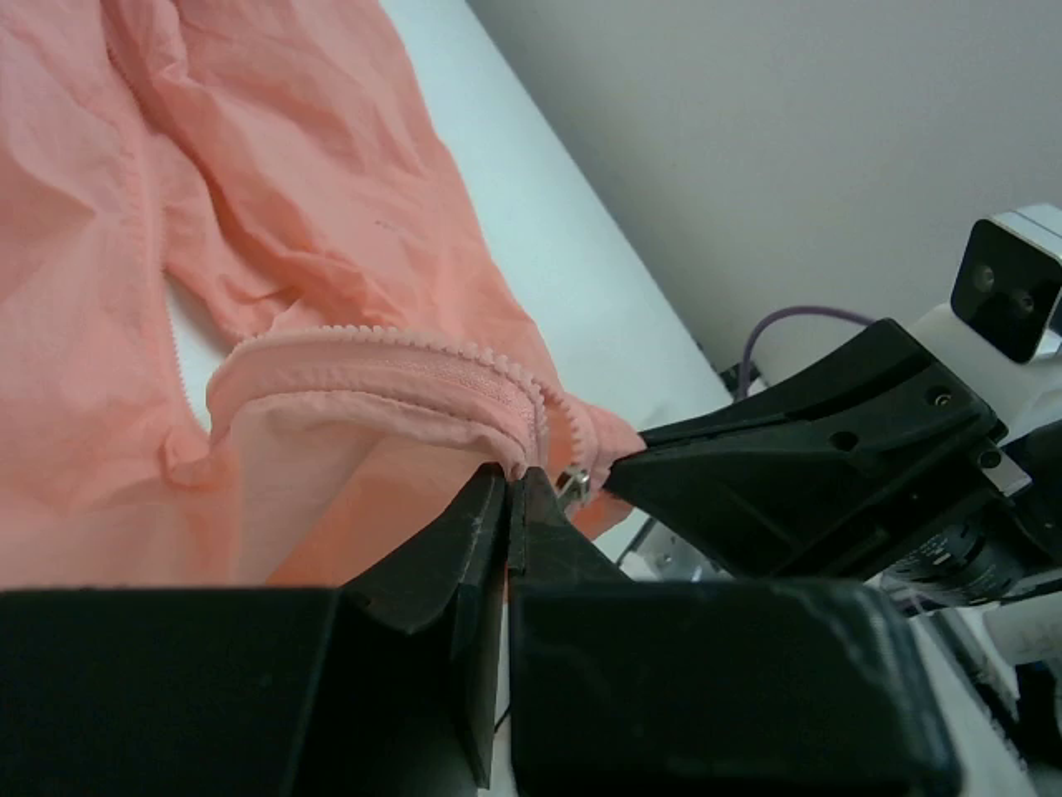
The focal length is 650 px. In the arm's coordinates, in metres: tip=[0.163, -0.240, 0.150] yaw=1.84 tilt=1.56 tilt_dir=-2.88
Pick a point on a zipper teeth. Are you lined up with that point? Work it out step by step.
Zipper teeth: at (415, 341)
Spot straight below the gripper: (510, 478)
Gap right in the image: about -0.034 m
Gap up in the image: about 0.015 m
Image right, in the arm's axes = (cos(yaw), sin(yaw)) = (cos(1.84), sin(1.84)) = (-0.266, 0.964)
Image up, in the arm's axes = (-sin(yaw), cos(yaw)) = (-0.964, -0.266)
Move = gap right * image right + gap up * image up = -0.034 * (-0.266, 0.964) + 0.015 * (-0.964, -0.266) = (-0.005, -0.037) m
Target = tip + move = (0.163, -0.240) + (-0.005, -0.037) = (0.158, -0.277) m
Length of the move = sqrt((-0.005)^2 + (-0.037)^2) = 0.037 m
Lined up (within 0.02 m)? 0.037 >= 0.02, so no
